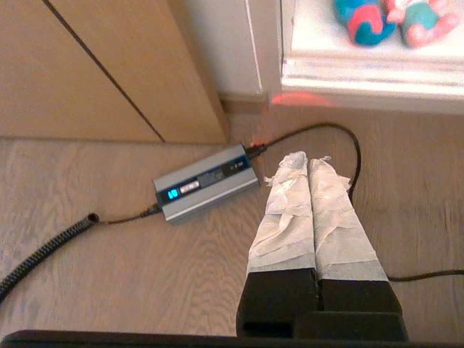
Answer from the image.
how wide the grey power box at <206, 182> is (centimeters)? 10.5 centimeters.
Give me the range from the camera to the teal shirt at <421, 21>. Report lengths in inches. 27.7 inches.
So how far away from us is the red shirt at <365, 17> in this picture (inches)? 27.7 inches.
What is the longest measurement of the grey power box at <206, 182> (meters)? 0.222 meters.
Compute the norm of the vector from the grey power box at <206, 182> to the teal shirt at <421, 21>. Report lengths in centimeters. 60.2 centimeters.
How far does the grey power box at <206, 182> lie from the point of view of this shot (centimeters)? 70.3 centimeters.
